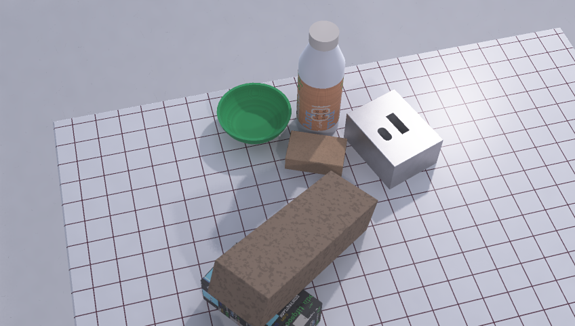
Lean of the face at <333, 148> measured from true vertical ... 90°
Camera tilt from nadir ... 36°
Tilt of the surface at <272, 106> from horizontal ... 47°
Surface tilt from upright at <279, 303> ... 0°
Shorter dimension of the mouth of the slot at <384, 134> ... 1 cm
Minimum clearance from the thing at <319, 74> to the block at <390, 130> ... 1 cm
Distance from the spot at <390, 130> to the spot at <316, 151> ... 8 cm
